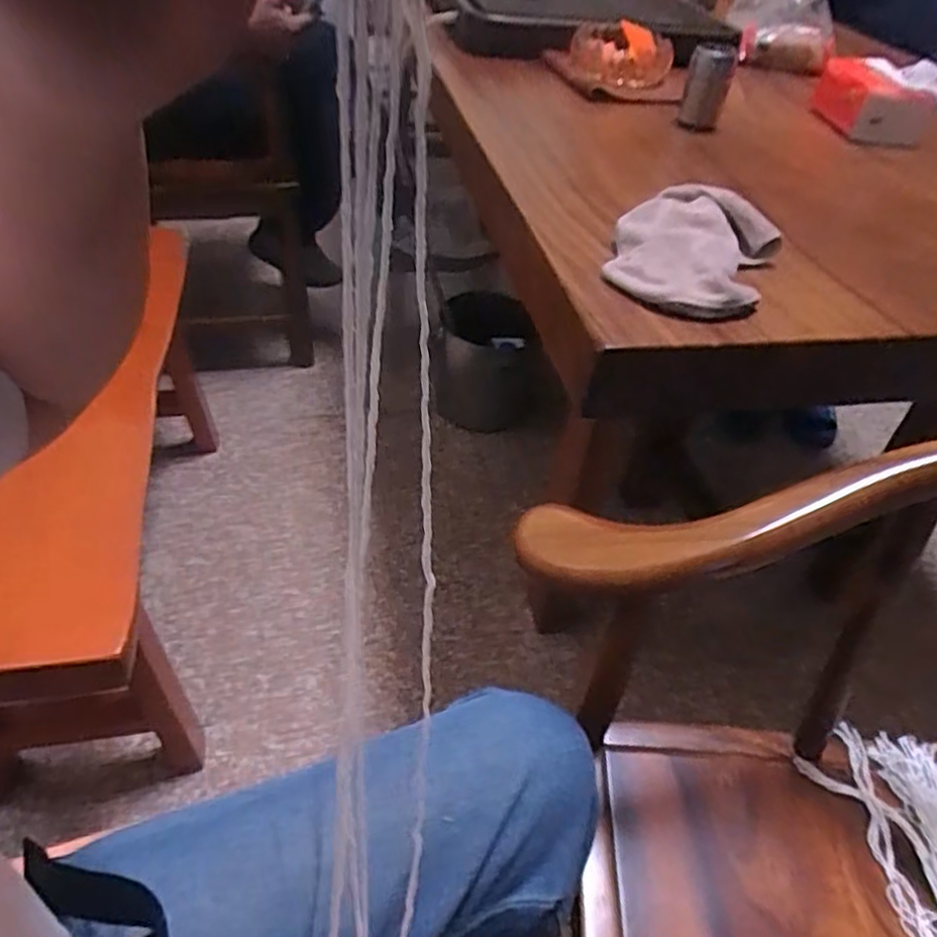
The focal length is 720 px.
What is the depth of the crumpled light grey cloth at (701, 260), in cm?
56.4
